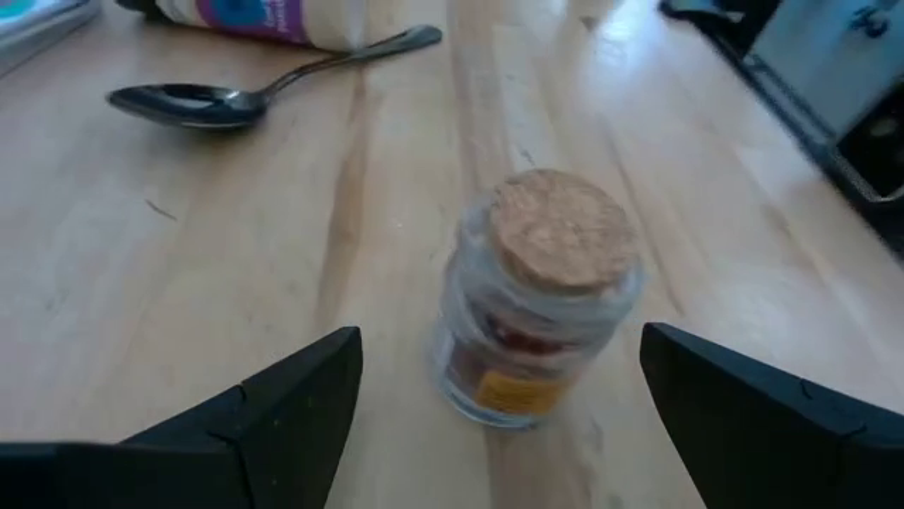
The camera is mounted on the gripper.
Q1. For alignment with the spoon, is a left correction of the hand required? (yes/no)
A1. Yes.

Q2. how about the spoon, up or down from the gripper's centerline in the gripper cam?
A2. up

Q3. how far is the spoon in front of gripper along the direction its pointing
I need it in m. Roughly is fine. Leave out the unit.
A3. 0.08

